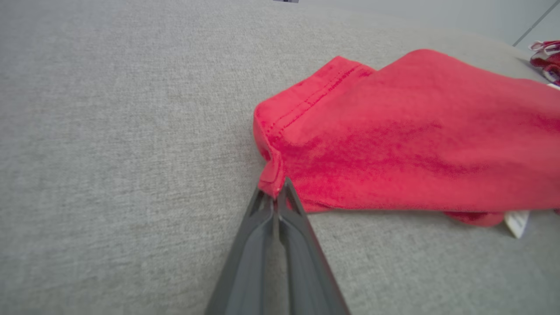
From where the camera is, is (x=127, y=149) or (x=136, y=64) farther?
(x=136, y=64)

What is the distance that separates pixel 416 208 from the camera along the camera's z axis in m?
0.109

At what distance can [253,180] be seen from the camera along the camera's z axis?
0.105 m

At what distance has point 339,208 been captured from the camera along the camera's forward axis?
105 mm

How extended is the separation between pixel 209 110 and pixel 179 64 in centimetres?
4.9

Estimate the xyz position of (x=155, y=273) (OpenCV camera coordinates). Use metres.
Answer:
(-0.046, 0.039, 0.078)

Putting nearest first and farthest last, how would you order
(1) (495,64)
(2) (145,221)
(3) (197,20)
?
(2) (145,221), (3) (197,20), (1) (495,64)

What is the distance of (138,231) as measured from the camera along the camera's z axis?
83 millimetres

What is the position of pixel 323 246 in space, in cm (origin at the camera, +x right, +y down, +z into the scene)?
(1.9, 3.5, 9.6)

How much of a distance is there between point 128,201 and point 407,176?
133 millimetres

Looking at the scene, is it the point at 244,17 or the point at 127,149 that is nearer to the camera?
the point at 127,149

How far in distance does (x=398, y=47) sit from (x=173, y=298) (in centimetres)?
29.1

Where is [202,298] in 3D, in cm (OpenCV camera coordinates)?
(-2.8, 4.7, 7.7)

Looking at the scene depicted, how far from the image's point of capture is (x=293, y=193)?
89 millimetres

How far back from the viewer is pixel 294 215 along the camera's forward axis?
0.078m

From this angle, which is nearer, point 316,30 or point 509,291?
point 509,291

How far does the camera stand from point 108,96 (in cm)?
11.5

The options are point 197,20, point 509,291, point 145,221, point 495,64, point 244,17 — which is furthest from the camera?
point 495,64

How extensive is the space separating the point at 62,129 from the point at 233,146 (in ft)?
0.273

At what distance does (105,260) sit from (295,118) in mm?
105

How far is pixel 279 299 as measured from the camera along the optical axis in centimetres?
8.1

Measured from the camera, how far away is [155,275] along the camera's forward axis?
3.05 inches

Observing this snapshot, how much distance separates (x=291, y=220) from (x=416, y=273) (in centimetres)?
7.3
